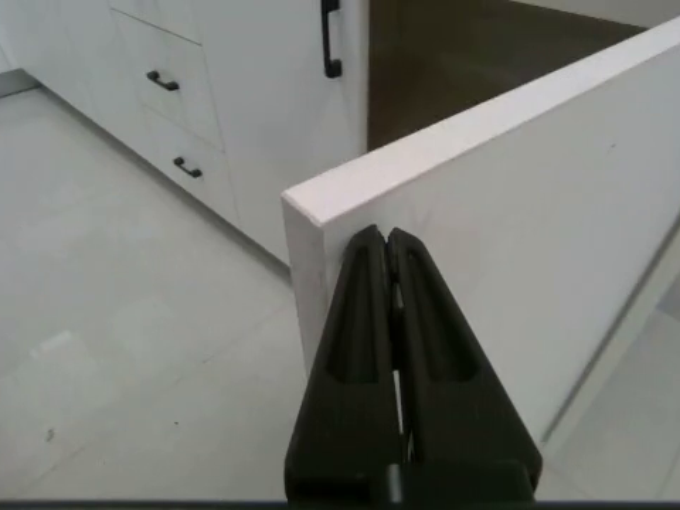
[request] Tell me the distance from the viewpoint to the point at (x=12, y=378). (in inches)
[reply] The point at (x=12, y=378) has a depth from the camera of 36.7 inches.
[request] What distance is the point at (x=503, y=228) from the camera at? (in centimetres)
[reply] In camera coordinates, the point at (x=503, y=228) has a depth of 17.7 centimetres.
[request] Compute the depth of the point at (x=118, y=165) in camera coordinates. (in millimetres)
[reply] The distance between the lens and the point at (x=118, y=165) is 1483 millimetres.
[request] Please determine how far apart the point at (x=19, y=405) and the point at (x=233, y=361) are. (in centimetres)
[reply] The distance from the point at (x=19, y=405) to the point at (x=233, y=361) is 40.0 centimetres.
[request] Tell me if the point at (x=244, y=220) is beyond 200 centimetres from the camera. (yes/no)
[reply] No.
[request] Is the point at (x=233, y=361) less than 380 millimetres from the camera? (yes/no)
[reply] No.
